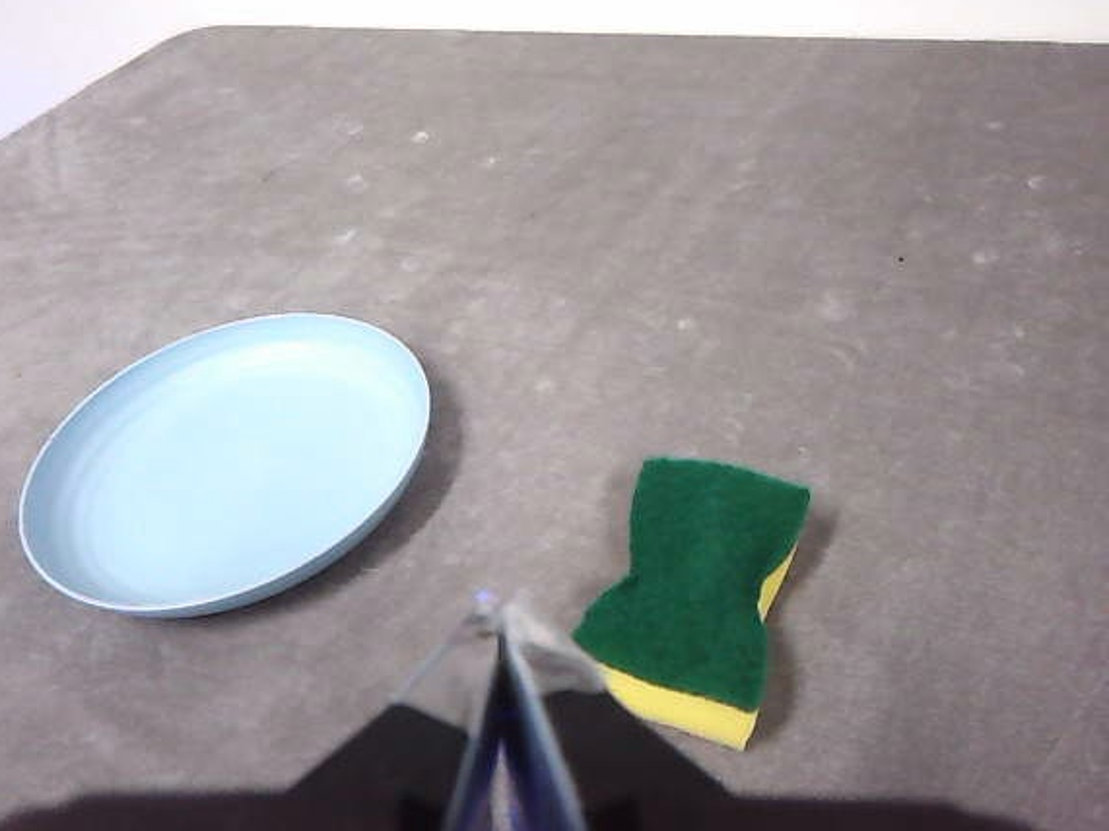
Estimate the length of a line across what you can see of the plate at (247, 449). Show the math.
Real span ≈ 20.0 cm
Edge pixels: (31, 564), (422, 369)
Span in pixels = √((422 - 31)² + (564 - 369)²) = 437 px
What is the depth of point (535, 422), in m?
0.440
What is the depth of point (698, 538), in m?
0.329
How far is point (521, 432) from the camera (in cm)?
43.7
